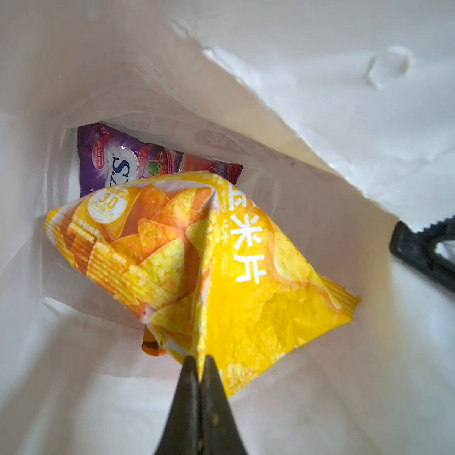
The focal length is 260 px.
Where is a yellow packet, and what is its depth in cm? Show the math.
Location: (228, 276)
Edges: (104, 188), (284, 354)
Apparent span = √((284 - 104)² + (354 - 188)²) = 245 px
Physical span ≈ 11.5 cm
Distance = focal length · physical span / apparent span = 260 · 11.5 / 245 = 12.2 cm
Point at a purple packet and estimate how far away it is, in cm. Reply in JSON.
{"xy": [118, 161], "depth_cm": 23.5}
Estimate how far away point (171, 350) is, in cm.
10.5
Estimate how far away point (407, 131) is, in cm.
7.2
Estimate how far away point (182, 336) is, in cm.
10.5
